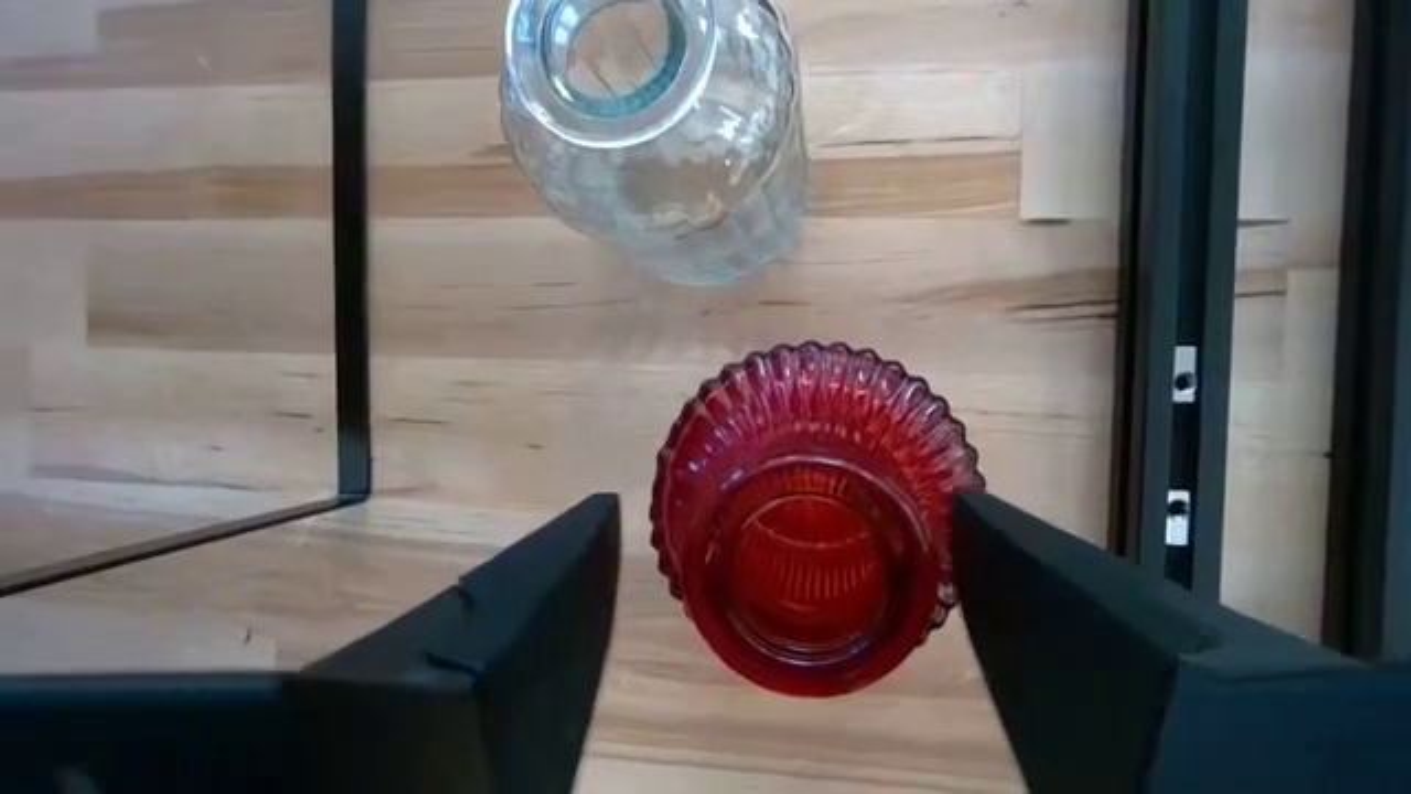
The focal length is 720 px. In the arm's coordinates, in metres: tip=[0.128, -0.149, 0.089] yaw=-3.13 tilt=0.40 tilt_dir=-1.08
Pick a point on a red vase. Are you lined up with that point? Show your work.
Red vase: pixel (816, 462)
Spot straight below the gripper: (790, 520)
Error right in the image ≈ 0.005 m
Error up in the image ≈ 0.010 m
Image right, in the arm's axes = (cos(yaw), sin(yaw)) = (cos(-3.13), sin(-3.13)) = (-1.000, -0.012)
Image up, in the arm's axes = (-sin(yaw), cos(yaw)) = (0.012, -1.000)
Move = error right × image right + error up × image up = 0.005 × (-1.000, -0.012) + 0.010 × (0.012, -1.000) = (-0.005, -0.010) m
Goal = tip + move = (0.128, -0.149) + (-0.005, -0.010) = (0.123, -0.159) m
Length of the move = √((-0.005)² + (-0.010)²) = 0.011 m
Lined up (within 0.02 m)? 0.011 < 0.02, so yes
